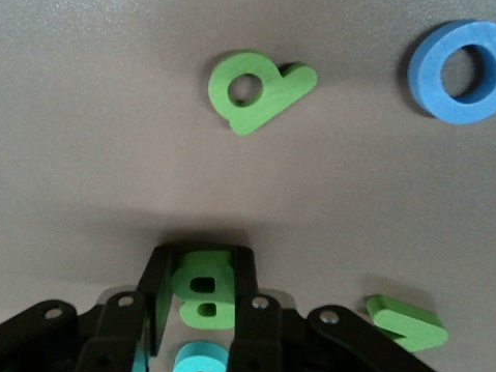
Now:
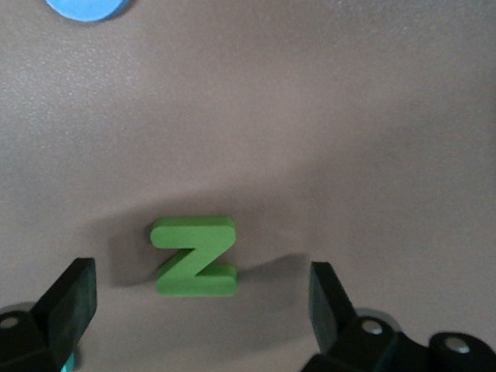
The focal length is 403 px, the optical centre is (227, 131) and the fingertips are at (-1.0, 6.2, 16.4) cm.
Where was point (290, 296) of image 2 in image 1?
out of view
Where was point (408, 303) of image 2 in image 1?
out of view
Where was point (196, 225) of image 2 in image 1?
[418, 318]
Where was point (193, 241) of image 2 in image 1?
[407, 331]
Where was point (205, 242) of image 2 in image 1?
[417, 335]
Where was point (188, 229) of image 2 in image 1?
[411, 320]
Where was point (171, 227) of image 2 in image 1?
[396, 313]
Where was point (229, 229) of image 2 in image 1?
[444, 332]
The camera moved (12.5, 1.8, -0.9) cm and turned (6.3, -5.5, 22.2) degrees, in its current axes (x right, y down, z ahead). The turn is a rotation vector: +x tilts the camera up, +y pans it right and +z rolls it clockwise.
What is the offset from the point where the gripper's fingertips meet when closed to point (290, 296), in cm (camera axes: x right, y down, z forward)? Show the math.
Same point in image 1: out of view, so can't triangulate
Depth by eye: about 16.0 cm
Right of the camera = (x - centre x) * depth / focal length = (290 - 227) * 16.0 / 403 = 2.5 cm
Down from the camera = (y - centre y) * depth / focal length = (296 - 131) * 16.0 / 403 = 6.6 cm
Offset = (right, down, depth) - fingertips = (2.5, 6.6, 16.0) - (-1.0, 6.2, 16.4) = (3.5, 0.4, -0.4) cm
Between the fingers? maybe
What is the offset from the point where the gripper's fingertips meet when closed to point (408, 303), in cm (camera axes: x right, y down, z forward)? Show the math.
Same point in image 1: out of view, so can't triangulate
Depth by eye: about 15.9 cm
Right of the camera = (x - centre x) * depth / focal length = (408 - 227) * 15.9 / 403 = 7.1 cm
Down from the camera = (y - centre y) * depth / focal length = (303 - 131) * 15.9 / 403 = 6.8 cm
Offset = (right, down, depth) - fingertips = (7.1, 6.8, 15.9) - (-1.0, 6.2, 16.4) = (8.1, 0.6, -0.5) cm
Between the fingers? no
